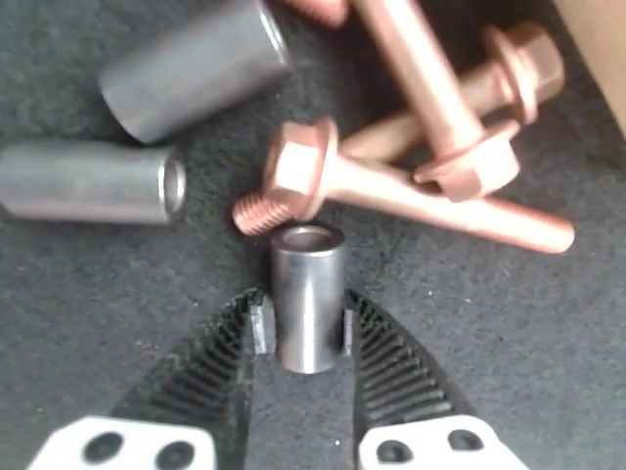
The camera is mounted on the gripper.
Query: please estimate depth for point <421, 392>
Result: 89 mm
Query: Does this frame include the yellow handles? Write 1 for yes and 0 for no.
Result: 0
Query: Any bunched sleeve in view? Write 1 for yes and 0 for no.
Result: 0
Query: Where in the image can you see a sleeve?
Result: <308, 279>
